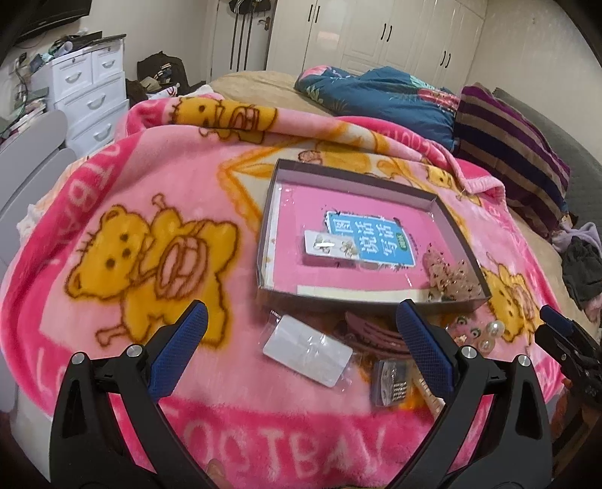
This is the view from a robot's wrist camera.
### At what distance from the camera does the spot at pixel column 148, row 80 appear?
[a] 118.8 cm
[b] 64.3 cm
a

### How far apart are the spot at pixel column 330, row 100 and the spot at pixel column 361, row 309 in real space, point to point?
[a] 75.0 cm
[b] 43.6 cm
a

### dist the spot at pixel column 418, row 107 to the spot at pixel column 148, row 80?
[a] 531.7 cm
[b] 187.8 cm
[c] 316.0 cm
b

